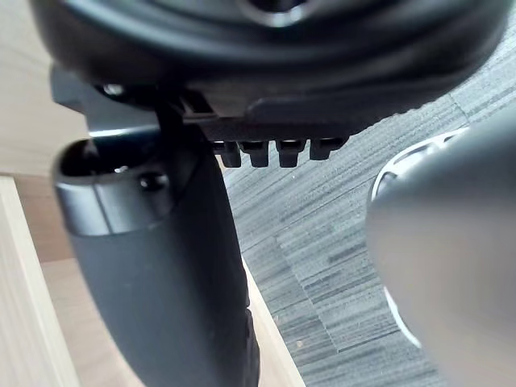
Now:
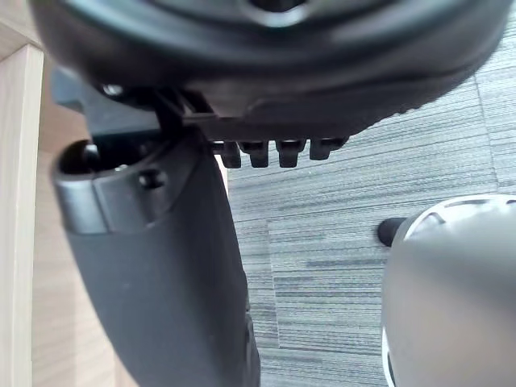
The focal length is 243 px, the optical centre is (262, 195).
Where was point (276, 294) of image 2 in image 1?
[313, 301]
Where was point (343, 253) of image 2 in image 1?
[357, 236]
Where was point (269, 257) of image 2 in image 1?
[291, 269]
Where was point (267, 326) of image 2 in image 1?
[318, 337]
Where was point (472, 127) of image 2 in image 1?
hidden
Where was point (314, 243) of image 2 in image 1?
[327, 238]
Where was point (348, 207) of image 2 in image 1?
[343, 192]
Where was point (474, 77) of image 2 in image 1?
hidden
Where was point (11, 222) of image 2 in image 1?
[37, 347]
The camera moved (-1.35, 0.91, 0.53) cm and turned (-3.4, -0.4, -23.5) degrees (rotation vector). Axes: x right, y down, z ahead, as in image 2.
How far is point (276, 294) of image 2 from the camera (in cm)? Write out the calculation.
Match in image 1: (313, 301)
Lens distortion: small
Without the rotation = (313, 301) rotated by (3.4, 0.4, 23.5) degrees = (271, 296)
Parallax in x = 271 − 276 = -5 px, too small to triangulate
Depth by eye ≈ 60.5 cm
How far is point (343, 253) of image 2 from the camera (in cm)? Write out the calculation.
Match in image 1: (357, 236)
Lens distortion: small
Without the rotation = (357, 236) rotated by (3.4, 0.4, 23.5) degrees = (337, 256)
Parallax in x = 337 − 343 = -6 px, too small to triangulate
Depth by eye ≈ 56.2 cm
